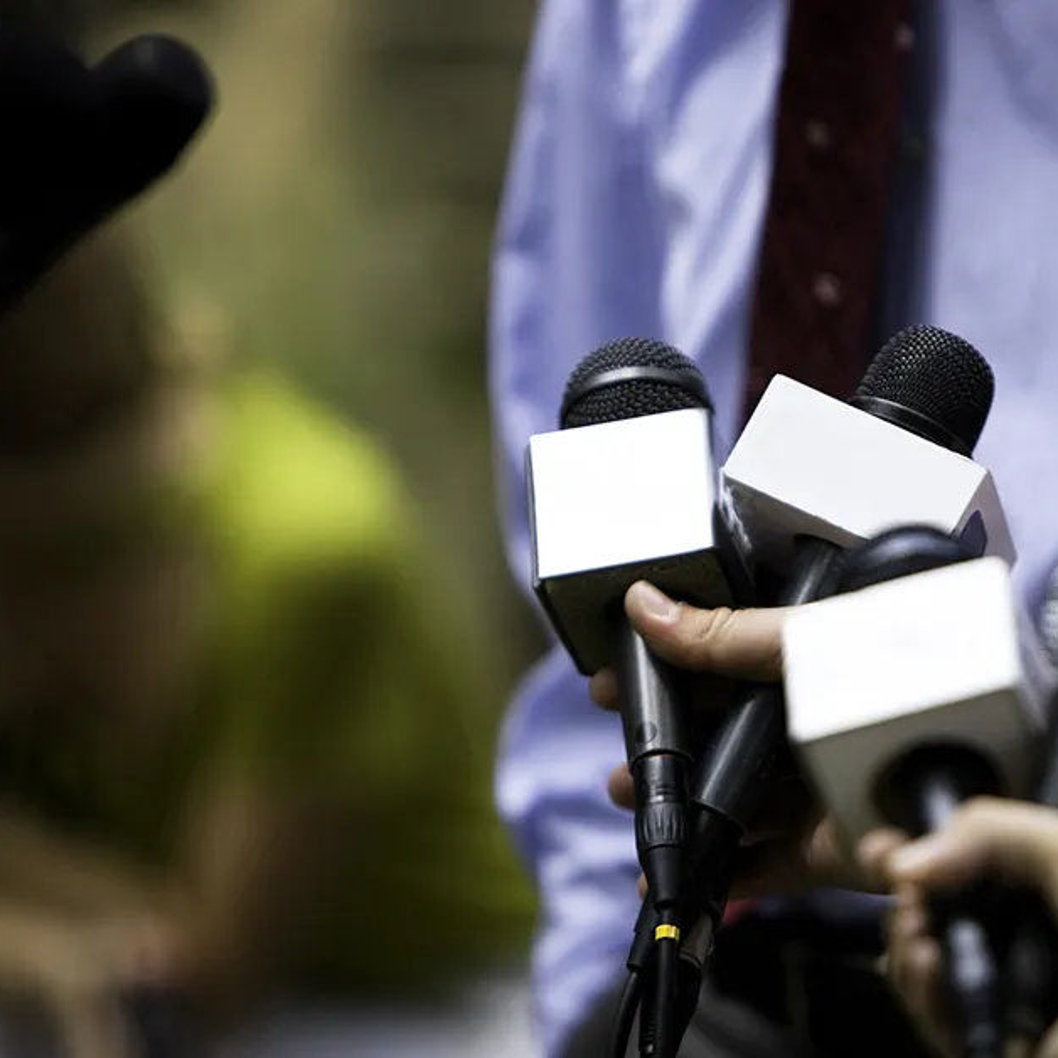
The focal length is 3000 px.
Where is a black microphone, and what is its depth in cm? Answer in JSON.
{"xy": [804, 541], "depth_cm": 98.2}
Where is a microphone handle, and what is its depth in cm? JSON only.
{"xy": [733, 792], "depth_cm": 92.9}
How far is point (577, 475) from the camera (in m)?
0.973
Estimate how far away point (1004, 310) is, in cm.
127.6
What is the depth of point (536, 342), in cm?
141.6
